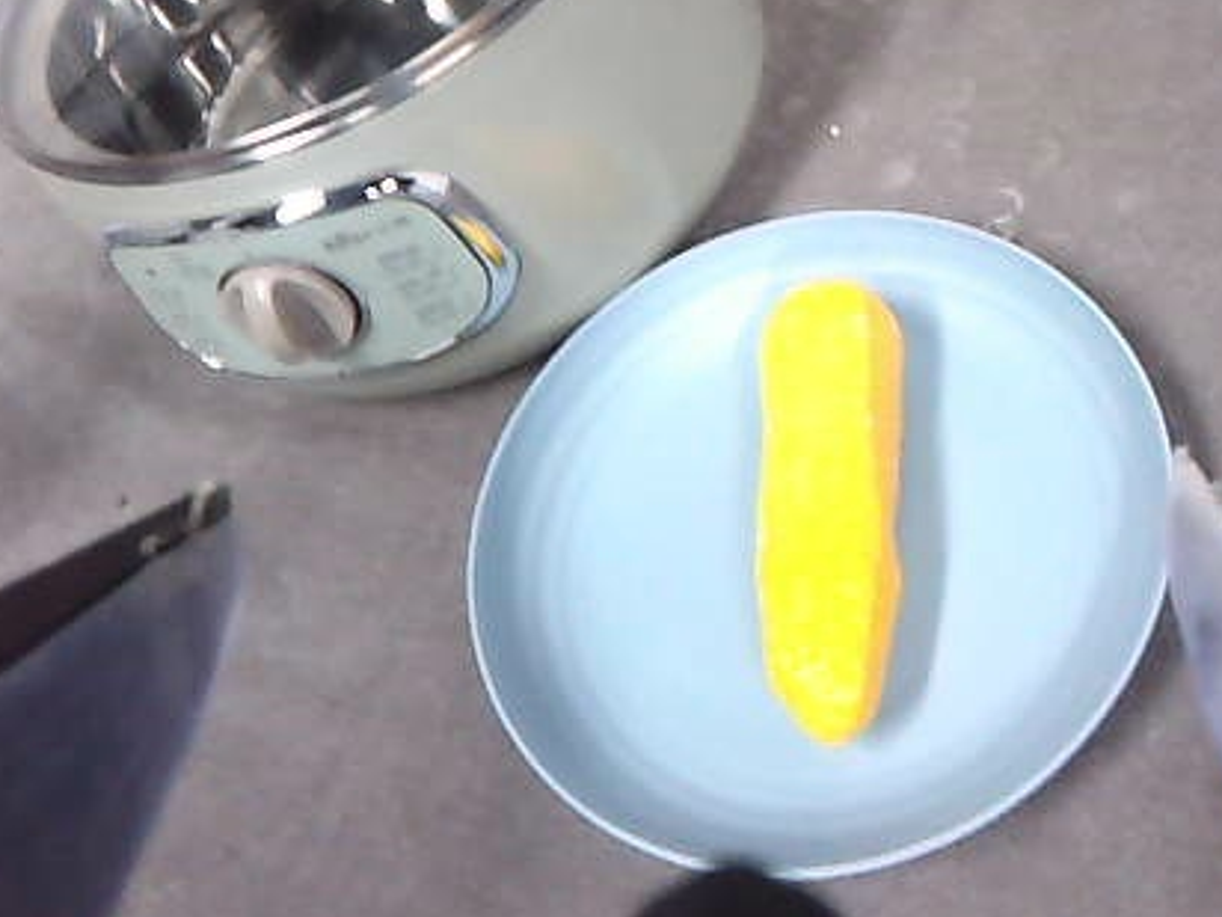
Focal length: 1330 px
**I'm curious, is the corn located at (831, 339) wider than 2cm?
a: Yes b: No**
a

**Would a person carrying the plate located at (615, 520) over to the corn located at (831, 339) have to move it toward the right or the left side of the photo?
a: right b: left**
a

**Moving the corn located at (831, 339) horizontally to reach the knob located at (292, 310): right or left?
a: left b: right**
a

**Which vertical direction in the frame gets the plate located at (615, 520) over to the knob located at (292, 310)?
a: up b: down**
a

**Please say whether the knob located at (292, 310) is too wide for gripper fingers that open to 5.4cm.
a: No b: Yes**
a

